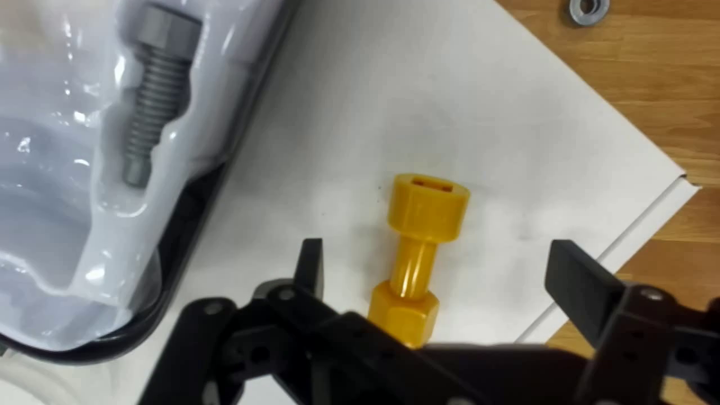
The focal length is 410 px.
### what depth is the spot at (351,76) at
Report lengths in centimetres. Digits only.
16.4

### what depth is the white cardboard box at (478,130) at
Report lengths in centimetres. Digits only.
16.8

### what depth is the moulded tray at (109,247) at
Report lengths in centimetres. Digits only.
11.9

